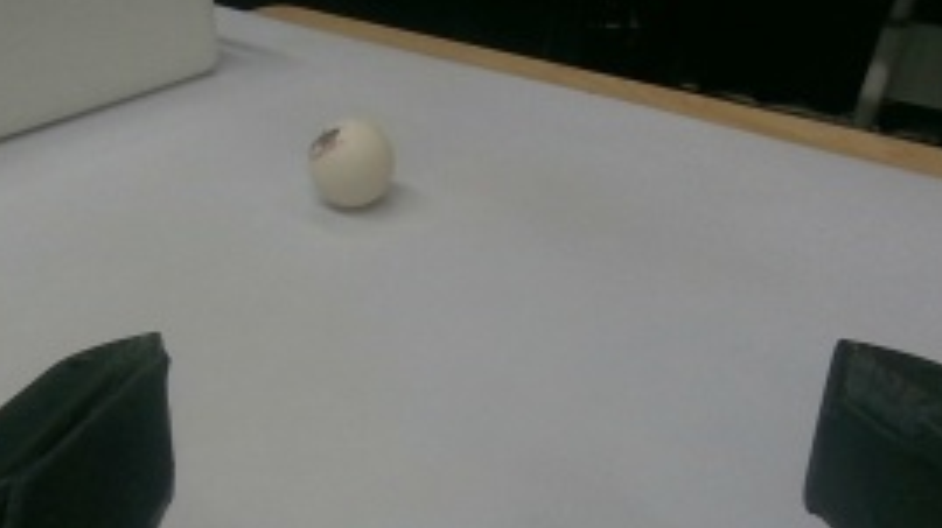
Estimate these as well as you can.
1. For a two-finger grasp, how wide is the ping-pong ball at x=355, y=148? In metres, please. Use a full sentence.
The ping-pong ball at x=355, y=148 is approximately 0.038 m in width.
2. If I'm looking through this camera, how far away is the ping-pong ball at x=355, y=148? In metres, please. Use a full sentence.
The camera sees the ping-pong ball at x=355, y=148 at a depth of 0.336 m.
